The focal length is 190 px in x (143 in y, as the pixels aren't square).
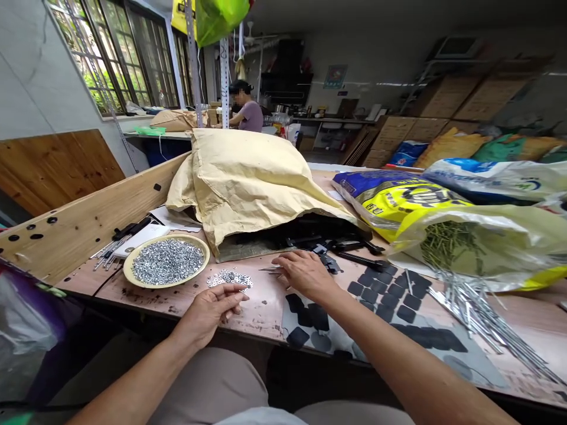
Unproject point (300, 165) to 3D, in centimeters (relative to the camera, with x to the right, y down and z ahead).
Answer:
(5.0, -20.5, 63.6)

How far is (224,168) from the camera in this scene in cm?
56.1

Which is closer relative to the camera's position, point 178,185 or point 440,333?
point 440,333

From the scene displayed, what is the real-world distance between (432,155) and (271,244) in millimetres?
2265

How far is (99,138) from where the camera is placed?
0.924 m

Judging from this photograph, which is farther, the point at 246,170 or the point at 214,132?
the point at 214,132

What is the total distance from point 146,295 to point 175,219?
0.286m

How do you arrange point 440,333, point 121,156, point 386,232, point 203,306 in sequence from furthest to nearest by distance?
point 121,156, point 386,232, point 440,333, point 203,306

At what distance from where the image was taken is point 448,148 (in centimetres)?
202.0

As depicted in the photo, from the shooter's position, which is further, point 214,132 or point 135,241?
point 214,132

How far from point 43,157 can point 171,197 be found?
0.852m

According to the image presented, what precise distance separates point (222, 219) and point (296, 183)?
0.277m

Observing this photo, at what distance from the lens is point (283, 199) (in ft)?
1.593

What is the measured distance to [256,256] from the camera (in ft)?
1.572

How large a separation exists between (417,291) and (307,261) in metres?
0.286

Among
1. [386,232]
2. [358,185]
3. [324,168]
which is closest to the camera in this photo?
[386,232]

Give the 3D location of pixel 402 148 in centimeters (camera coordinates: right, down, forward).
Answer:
(125.2, -93.2, 234.6)

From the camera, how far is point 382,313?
0.420m

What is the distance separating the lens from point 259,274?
1.432ft

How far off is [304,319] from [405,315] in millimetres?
205

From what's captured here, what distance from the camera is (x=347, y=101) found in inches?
125.29

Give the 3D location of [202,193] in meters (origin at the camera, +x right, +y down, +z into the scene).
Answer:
(-0.262, -0.082, 0.559)

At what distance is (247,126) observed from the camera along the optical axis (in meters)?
1.755
